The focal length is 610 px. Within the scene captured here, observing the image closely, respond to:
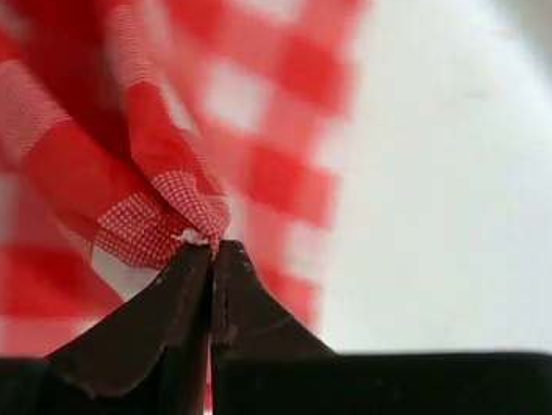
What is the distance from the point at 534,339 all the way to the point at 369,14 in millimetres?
239

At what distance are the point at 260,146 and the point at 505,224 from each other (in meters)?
0.194

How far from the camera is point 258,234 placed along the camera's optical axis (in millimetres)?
302

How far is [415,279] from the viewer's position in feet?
1.220

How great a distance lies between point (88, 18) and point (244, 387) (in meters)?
0.253

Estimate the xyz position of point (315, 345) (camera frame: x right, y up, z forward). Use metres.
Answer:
(0.005, -0.019, 0.086)

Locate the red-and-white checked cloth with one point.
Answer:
[135,169]

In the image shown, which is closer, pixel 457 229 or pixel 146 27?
pixel 146 27

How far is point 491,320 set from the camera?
0.400 metres

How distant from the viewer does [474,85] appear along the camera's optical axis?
405mm

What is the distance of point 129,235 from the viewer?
0.179m

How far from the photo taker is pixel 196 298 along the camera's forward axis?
4.27 inches

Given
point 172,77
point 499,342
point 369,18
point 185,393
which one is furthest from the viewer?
point 499,342

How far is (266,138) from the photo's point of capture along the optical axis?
0.312 meters

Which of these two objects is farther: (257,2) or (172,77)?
(257,2)

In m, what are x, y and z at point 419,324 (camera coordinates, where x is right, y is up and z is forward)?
(0.086, -0.070, 0.372)

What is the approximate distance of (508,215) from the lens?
413mm

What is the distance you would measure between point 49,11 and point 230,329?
214mm
